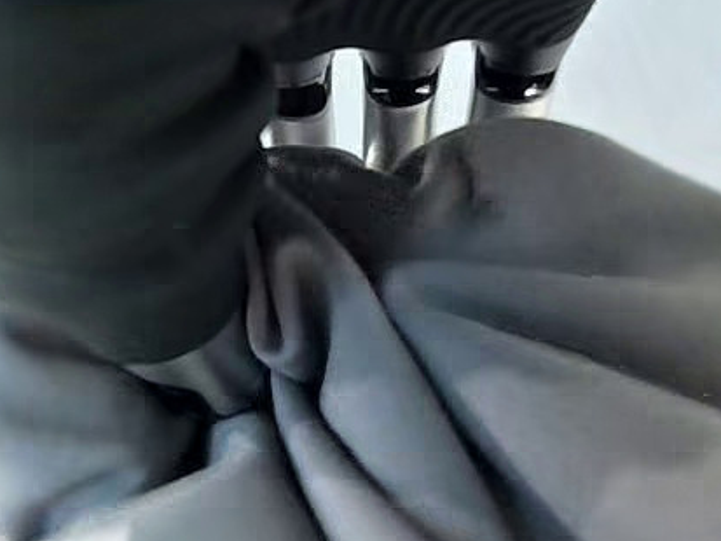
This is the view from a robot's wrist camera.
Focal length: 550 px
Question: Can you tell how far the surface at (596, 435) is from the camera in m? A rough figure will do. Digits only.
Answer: 0.07

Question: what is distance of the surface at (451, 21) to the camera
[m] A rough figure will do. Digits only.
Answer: 0.07

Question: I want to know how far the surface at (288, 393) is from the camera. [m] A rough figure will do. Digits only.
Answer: 0.08

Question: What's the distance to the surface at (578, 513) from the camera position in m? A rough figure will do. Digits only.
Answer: 0.06

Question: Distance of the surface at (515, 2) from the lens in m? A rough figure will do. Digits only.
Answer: 0.07

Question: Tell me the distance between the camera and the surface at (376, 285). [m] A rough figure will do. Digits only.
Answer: 0.08

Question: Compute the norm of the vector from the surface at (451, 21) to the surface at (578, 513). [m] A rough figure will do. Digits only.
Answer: 0.06

